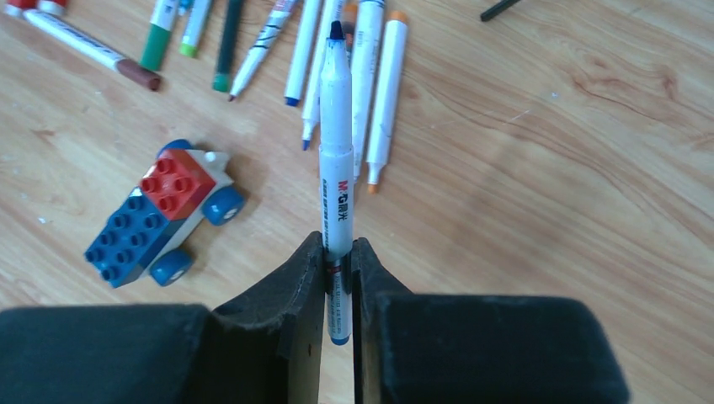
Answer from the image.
Q1. Find the distance between the point at [237, 50] and the camera.
(A) 0.384m
(B) 0.593m
(C) 0.916m
(D) 0.249m
A1. (D)

Q2. Estimate depth: the point at [369, 33].
(A) 0.477m
(B) 0.321m
(C) 0.216m
A2. (C)

Q3. How far is the point at [500, 167] from where the picture was taken?
(A) 0.132m
(B) 0.221m
(C) 0.079m
A3. (B)

Q4. For this image, is the point at [713, 159] less than 0.36m away from the camera?
(A) Yes
(B) No
A4. (A)

Q5. Is the separation between the point at [443, 205] and the camera under 0.35m?
(A) Yes
(B) No
A5. (A)

Q6. What's the depth of the point at [393, 257] in this frame?
(A) 0.240m
(B) 0.461m
A6. (A)

